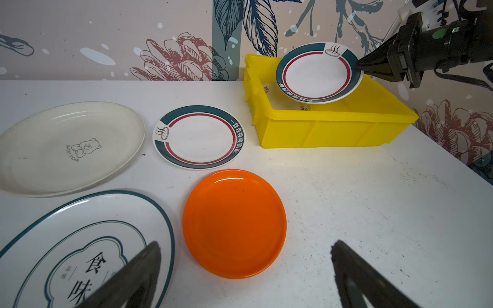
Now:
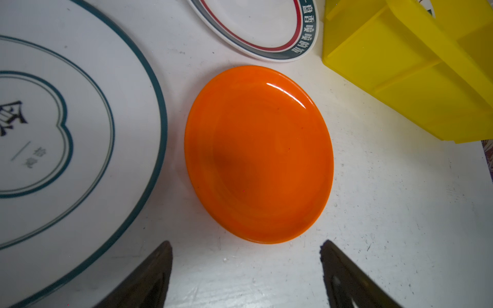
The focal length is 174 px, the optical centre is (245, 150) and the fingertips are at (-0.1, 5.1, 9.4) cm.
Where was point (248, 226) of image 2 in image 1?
[239, 269]
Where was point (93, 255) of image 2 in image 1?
out of view
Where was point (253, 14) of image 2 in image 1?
[205, 145]
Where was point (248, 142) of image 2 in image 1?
[222, 217]
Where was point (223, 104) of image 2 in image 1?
[201, 203]
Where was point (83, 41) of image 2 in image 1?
[123, 208]
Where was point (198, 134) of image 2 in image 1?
[190, 227]
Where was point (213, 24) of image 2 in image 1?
[184, 165]
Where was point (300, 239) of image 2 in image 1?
[282, 267]
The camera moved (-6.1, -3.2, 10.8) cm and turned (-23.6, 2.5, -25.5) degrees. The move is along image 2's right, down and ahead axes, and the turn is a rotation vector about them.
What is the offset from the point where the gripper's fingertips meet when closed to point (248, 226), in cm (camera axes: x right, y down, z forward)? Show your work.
In image 1: (239, 269)
Lens distortion: small
Without the rotation = (239, 269) rotated by (23.6, -2.5, 25.5) degrees = (204, 173)
Parallax in y = 173 − 226 = -53 px
Pixels from centre = 173 − 150 = 23 px
Depth = (focal length × move down − pixels from centre × move ahead) / parallax = (174 × (-3.2) − 23 × 10.8) / (-53) = (-556.8 − 248.4) / (-53) = -805.2 / (-53) = 15.2 cm
Right of the camera ≈ 0.3 cm
Down from the camera ≈ 6.2 cm
Offset = (right, down, depth) − fingertips = (0.3, 6.2, 15.2) − (-0.1, 5.1, 9.4) = (0.4, 1.1, 5.8) cm
Between the fingers? no
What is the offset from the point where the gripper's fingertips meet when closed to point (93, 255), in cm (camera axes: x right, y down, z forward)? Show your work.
In image 1: out of view, so can't triangulate
Depth ≈ 9.5 cm
Right of the camera ≈ -8.4 cm
Down from the camera ≈ 5.4 cm
Offset = (right, down, depth) − fingertips = (-8.4, 5.4, 9.5) − (-0.1, 5.1, 9.4) = (-8.3, 0.3, 0.1) cm
Between the fingers? no
